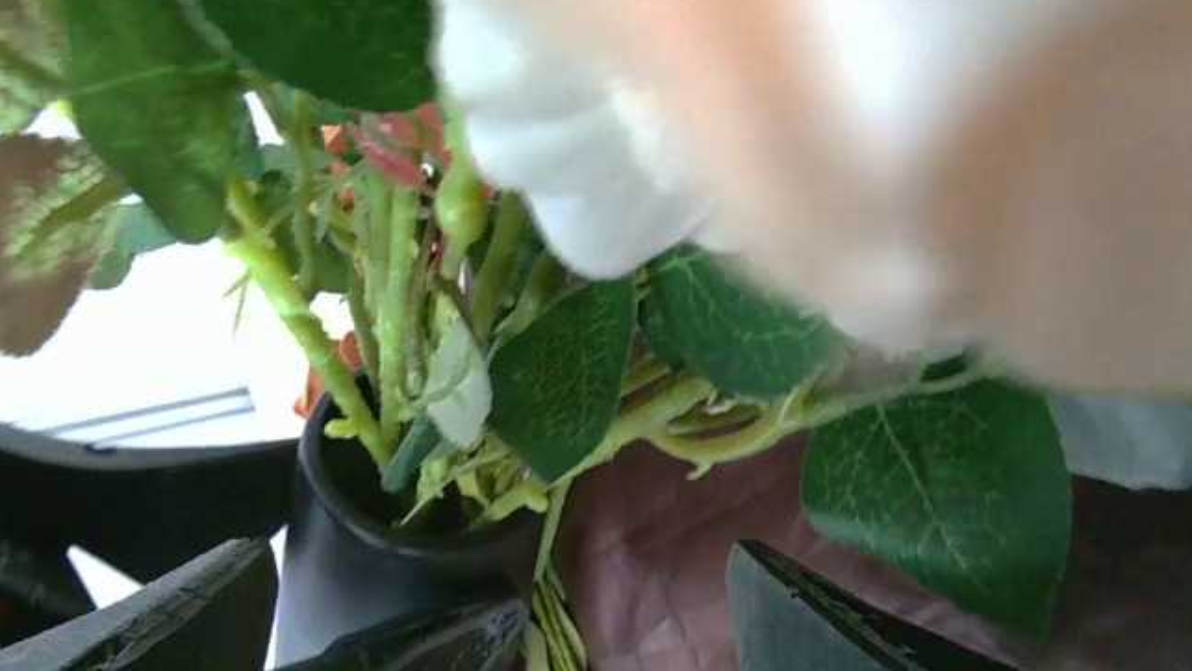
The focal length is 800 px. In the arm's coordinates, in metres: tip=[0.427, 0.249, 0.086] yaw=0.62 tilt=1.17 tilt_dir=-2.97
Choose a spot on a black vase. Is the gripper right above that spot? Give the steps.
Black vase: pixel (371, 573)
Spot straight below the gripper: (759, 483)
Gap right in the picture ~ -0.057 m
Gap up in the picture ~ -0.039 m
Picture right, in the arm's axes = (cos(yaw), sin(yaw)) = (cos(0.62), sin(0.62)) = (0.814, 0.581)
Picture up, in the arm's axes = (-sin(yaw), cos(yaw)) = (-0.581, 0.814)
Move = gap right * picture right + gap up * picture up = -0.057 * (0.814, 0.581) + (-0.039) * (-0.581, 0.814) = (-0.024, -0.065) m
Target = tip + move = (0.427, 0.249) + (-0.024, -0.065) = (0.403, 0.184) m
Length of the move = sqrt((-0.024)**2 + (-0.065)**2) = 0.069 m
Lined up (within 0.02 m)? 0.069 >= 0.02, so no
